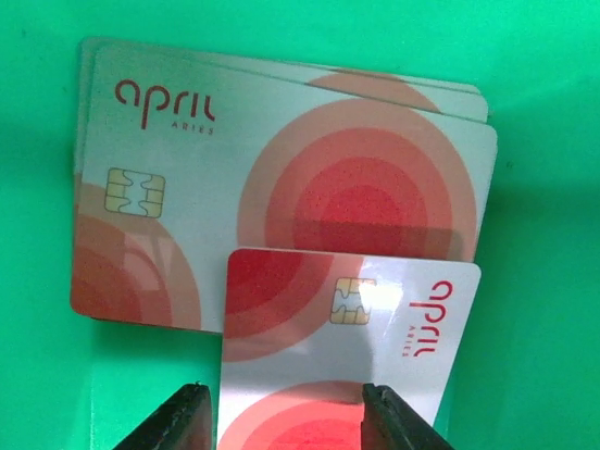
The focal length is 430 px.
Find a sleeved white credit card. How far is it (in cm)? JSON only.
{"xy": [211, 160], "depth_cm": 8.7}
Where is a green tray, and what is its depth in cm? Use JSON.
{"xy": [537, 410], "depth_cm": 9.9}
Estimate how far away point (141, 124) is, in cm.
8.4
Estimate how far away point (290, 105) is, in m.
0.087
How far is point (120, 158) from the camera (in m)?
0.085
